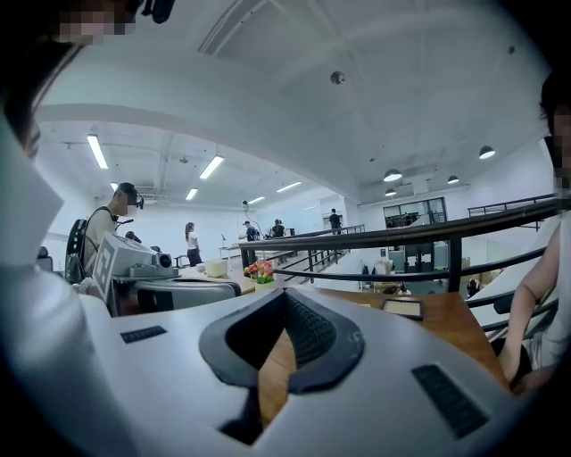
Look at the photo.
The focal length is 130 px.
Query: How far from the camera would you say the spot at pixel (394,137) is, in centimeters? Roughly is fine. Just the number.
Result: 269
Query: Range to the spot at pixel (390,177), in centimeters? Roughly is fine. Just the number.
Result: 303
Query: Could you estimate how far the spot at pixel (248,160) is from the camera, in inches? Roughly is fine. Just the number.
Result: 160
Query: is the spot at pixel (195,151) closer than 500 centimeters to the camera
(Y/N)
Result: Y
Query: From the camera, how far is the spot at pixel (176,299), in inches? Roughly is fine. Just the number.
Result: 4
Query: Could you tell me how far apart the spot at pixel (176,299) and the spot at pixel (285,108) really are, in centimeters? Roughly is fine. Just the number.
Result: 303
